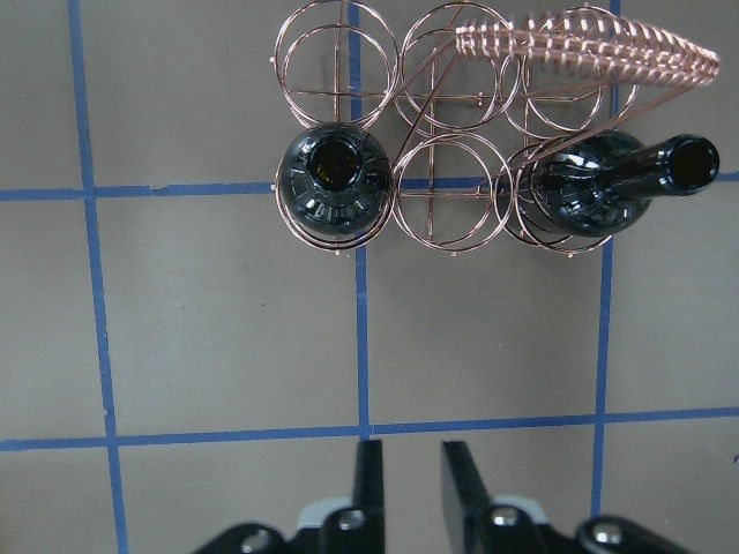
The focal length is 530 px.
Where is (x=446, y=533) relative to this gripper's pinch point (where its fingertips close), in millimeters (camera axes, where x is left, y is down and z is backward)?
(-61, 210, -392)

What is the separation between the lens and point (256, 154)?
48.6cm

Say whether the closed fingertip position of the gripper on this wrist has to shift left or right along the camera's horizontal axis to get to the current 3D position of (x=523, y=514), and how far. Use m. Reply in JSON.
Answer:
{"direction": "right", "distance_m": 0.021}

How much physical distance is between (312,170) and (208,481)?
16.04 inches

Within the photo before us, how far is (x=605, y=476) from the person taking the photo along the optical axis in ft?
1.811

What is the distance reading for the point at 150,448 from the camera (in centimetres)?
52.1

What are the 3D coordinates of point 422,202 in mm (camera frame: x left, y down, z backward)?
(-43, -67, -500)

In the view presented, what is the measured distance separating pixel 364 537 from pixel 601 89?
49.0cm

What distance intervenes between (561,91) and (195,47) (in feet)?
1.090

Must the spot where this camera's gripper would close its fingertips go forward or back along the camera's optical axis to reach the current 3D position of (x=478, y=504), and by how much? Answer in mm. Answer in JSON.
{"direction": "back", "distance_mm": 39}

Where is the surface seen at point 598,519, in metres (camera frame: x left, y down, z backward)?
(-0.045, 0.050, -0.107)

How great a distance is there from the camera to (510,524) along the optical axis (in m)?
0.110

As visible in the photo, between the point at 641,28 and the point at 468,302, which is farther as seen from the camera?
the point at 468,302

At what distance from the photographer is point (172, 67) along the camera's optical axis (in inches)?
18.55

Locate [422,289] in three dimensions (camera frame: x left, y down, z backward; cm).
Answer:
(-4.4, 1.5, -51.3)

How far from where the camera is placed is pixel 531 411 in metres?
0.537

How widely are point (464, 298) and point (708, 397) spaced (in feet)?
0.909

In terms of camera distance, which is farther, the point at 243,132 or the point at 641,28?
the point at 243,132

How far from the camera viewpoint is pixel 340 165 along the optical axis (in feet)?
0.794

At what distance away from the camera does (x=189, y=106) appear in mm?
477

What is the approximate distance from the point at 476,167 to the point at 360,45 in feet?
0.499

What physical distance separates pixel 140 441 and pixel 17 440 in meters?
0.117

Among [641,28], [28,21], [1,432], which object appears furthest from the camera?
[1,432]

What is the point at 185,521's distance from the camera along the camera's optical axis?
53.4 cm

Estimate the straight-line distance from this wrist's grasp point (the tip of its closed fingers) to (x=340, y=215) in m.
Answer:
0.196

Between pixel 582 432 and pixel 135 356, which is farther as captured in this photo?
pixel 582 432

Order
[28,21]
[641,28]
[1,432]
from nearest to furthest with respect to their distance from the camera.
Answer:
1. [641,28]
2. [28,21]
3. [1,432]
